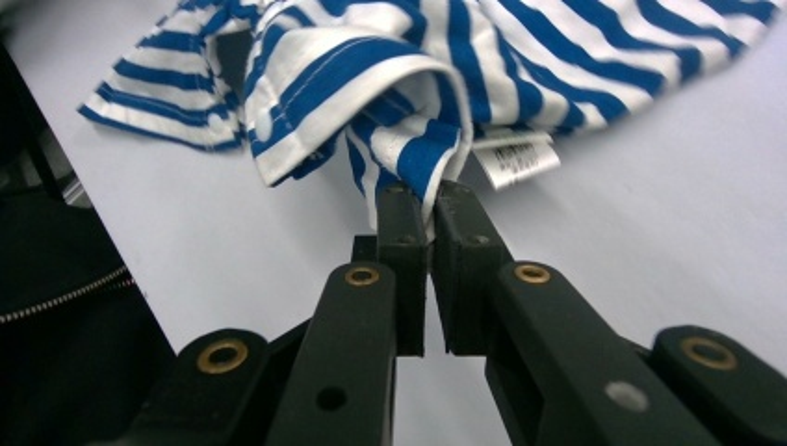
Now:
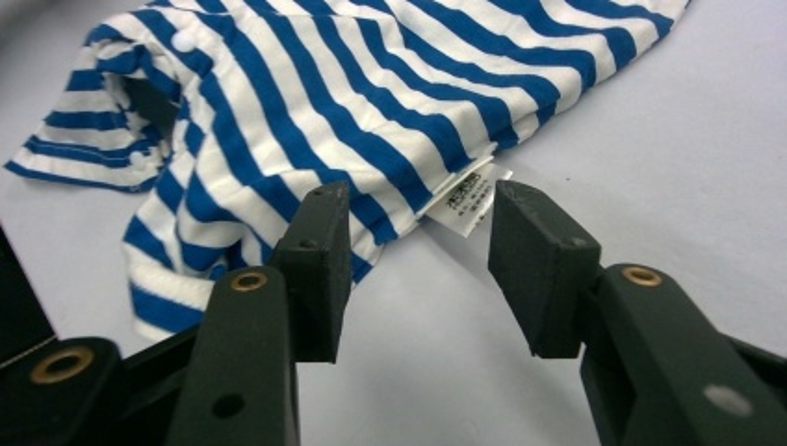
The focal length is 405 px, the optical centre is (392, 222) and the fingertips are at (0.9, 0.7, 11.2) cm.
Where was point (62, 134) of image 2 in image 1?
[138, 86]
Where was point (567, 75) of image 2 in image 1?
[636, 93]
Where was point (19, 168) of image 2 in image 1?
[93, 114]
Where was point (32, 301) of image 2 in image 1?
[108, 244]
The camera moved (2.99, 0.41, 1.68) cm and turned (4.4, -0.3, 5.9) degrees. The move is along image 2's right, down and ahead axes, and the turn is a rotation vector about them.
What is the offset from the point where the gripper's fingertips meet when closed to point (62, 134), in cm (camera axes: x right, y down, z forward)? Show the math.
In image 1: (138, 86)
Lens distortion: small
Without the rotation = (138, 86) rotated by (-4.4, 0.3, -5.9) degrees = (135, 146)
Shift in x = 135 − 62 = 73 px
Pixels from centre = 135 − 392 = -257 px
Depth = (focal length × move right − pixels from centre × move ahead) / shift = (405 × 2.99 − (-257) × 1.68) / 73 = (1210.95 − (-431.76)) / 73 = 1642.71 / 73 = 22.5 cm
Right of the camera ≈ -18.6 cm
Down from the camera ≈ -4.9 cm
Offset = (right, down, depth) − fingertips = (-18.6, -4.9, 22.5) − (0.9, 0.7, 11.2) = (-19.5, -5.6, 11.3) cm
Between the fingers? no
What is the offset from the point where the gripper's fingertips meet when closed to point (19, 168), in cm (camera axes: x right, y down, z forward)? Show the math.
In image 1: (93, 114)
Lens distortion: small
Without the rotation = (93, 114) rotated by (-4.4, 0.3, -5.9) degrees = (93, 177)
Shift in x = 93 − 19 = 74 px
Pixels from centre = 93 − 392 = -299 px
Depth = (focal length × move right − pixels from centre × move ahead) / shift = (405 × 2.99 − (-299) × 1.68) / 74 = (1210.95 − (-502.32)) / 74 = 1713.27 / 74 = 23.2 cm
Right of the camera ≈ -21.6 cm
Down from the camera ≈ -3.1 cm
Offset = (right, down, depth) − fingertips = (-21.6, -3.1, 23.2) − (0.9, 0.7, 11.2) = (-22.5, -3.8, 12.0) cm
Between the fingers? no
